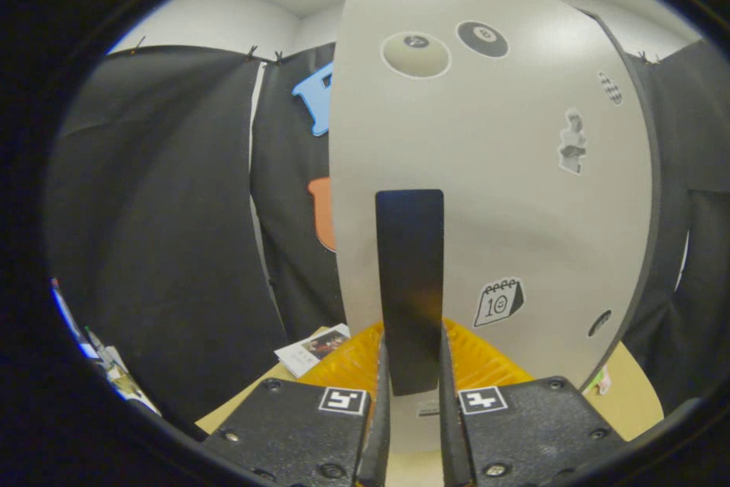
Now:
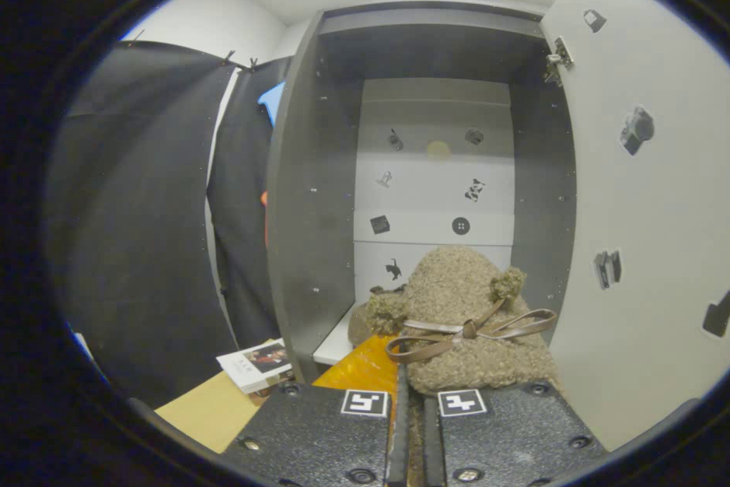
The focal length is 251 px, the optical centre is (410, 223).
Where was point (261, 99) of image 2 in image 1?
[295, 91]
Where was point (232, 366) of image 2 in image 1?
[291, 357]
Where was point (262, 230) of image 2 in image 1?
[313, 221]
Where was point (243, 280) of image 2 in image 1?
[294, 271]
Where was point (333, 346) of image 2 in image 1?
hidden
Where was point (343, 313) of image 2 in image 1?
hidden
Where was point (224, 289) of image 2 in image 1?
[273, 281]
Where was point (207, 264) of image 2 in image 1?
[255, 258]
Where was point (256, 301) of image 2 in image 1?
[308, 291]
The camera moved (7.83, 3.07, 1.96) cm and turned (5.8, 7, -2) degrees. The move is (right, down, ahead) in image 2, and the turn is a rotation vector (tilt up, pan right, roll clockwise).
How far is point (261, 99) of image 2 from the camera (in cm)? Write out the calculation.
In image 1: (295, 91)
Lens distortion: too large to triangulate
Estimated depth ≈ 80.7 cm
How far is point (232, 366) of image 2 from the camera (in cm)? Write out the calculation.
In image 1: (291, 357)
Lens distortion: too large to triangulate
Estimated depth ≈ 41.1 cm
